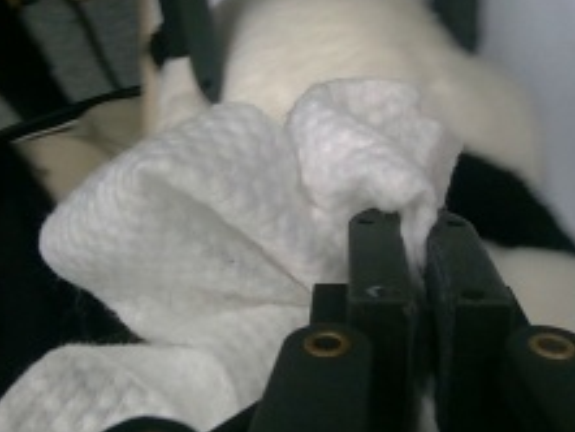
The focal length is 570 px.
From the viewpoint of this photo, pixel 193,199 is 117 millimetres away.
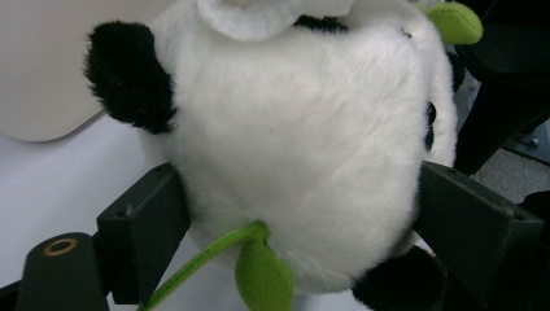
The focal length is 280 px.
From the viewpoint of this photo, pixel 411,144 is 93 millimetres away.
